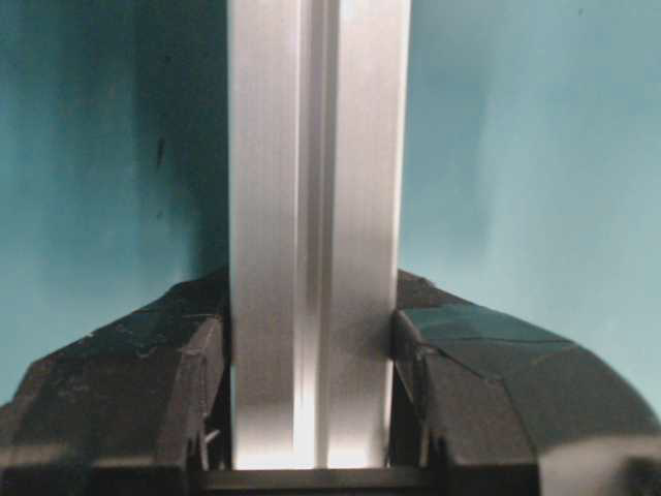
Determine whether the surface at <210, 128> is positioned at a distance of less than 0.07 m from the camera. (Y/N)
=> N
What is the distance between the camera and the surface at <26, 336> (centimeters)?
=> 17.2 cm
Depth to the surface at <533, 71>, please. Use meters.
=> 0.169 m
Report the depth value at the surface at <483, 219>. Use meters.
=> 0.177 m
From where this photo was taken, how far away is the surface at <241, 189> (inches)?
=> 4.6 in
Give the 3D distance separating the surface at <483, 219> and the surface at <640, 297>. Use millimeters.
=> 51 mm
